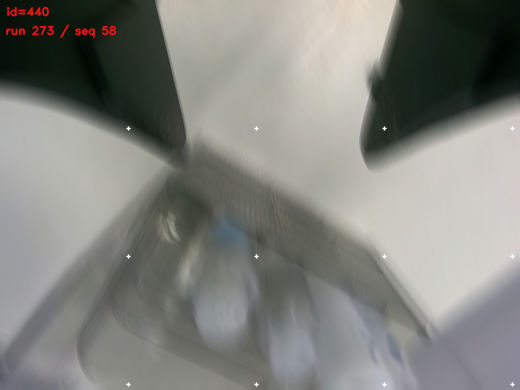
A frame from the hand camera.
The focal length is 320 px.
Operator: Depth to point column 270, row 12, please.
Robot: 32 centimetres.
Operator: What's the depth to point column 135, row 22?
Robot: 9 centimetres.
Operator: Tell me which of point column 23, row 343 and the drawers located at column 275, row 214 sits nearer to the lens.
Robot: The drawers located at column 275, row 214.
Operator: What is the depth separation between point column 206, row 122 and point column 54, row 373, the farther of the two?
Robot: 10 centimetres.
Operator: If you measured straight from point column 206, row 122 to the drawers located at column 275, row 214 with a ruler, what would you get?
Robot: 14 centimetres.
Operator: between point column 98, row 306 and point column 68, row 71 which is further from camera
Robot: Point column 98, row 306.
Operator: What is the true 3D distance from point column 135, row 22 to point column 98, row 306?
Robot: 22 centimetres.
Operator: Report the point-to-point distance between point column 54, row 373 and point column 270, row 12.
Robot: 56 centimetres.
